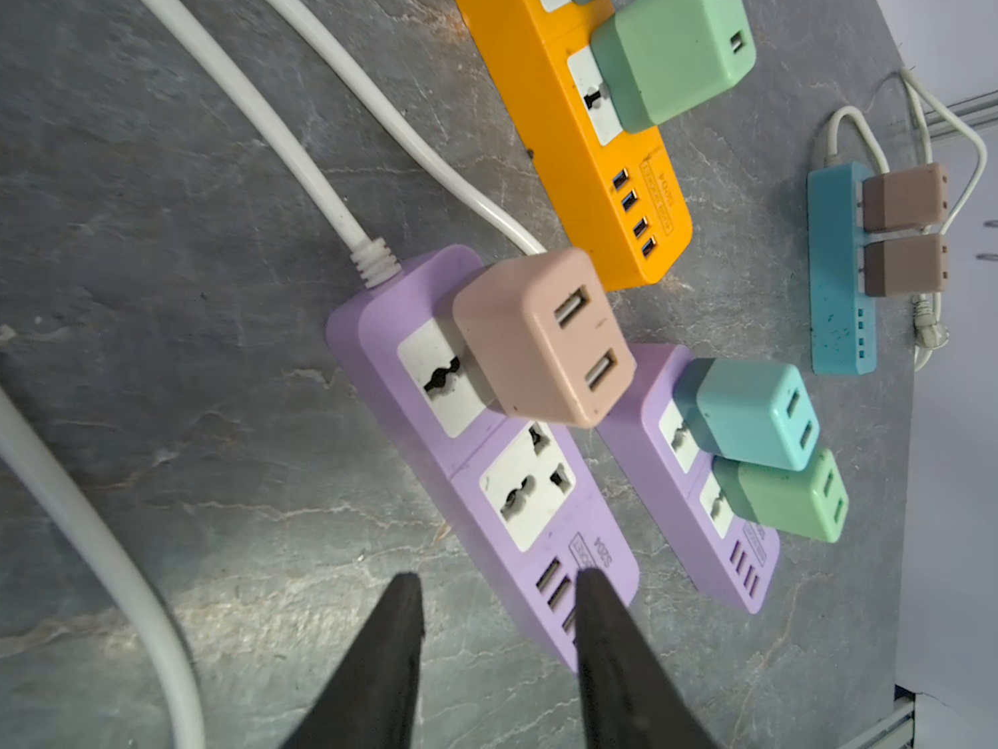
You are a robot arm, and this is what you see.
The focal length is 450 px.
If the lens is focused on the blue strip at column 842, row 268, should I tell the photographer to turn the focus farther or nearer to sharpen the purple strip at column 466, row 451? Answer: Nearer.
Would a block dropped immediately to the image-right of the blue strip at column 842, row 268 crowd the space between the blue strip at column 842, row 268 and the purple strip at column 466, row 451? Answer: No.
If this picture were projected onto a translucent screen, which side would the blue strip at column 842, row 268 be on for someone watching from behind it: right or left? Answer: Left.
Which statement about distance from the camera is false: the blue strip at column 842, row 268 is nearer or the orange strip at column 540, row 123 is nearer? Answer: The blue strip is nearer.
